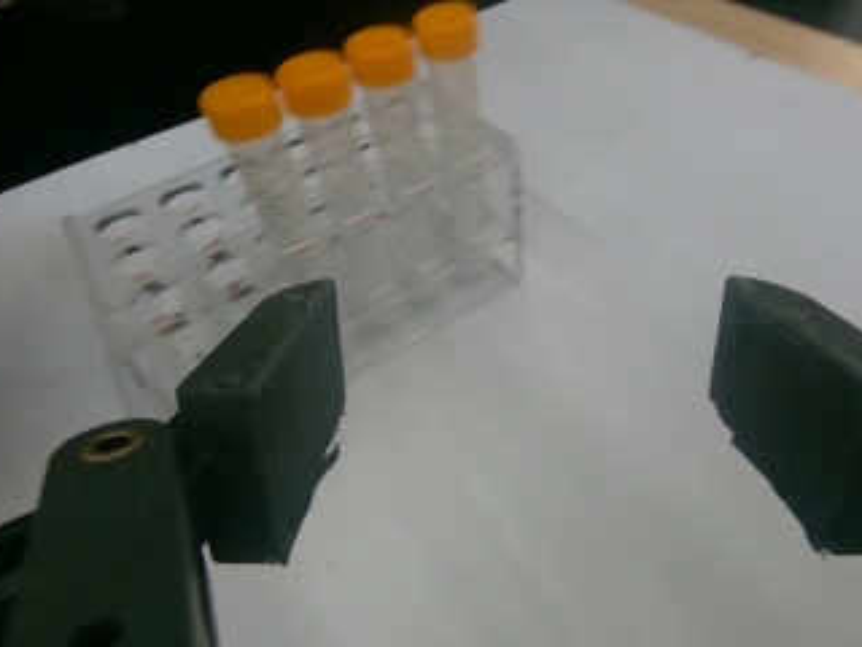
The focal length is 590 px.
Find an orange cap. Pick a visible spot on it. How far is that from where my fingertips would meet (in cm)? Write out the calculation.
Where the fingertips would meet: pixel (532, 368), depth ≈ 11.2 cm
Orange cap: pixel (238, 109), depth ≈ 15.9 cm
Ahead = object depth − fingertip depth = 15.9 − 11.2 = 4.7 cm
Right of the fingertips ≈ -7.7 cm
Down from the fingertips ≈ -6.7 cm
Total distance = √(ahead² + right² + down²) = √(4.7² + (-7.7)² + (-6.7)²) = 11.2 cm
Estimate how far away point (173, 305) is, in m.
0.18
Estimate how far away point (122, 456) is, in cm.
6.6
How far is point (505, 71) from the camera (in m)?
0.41
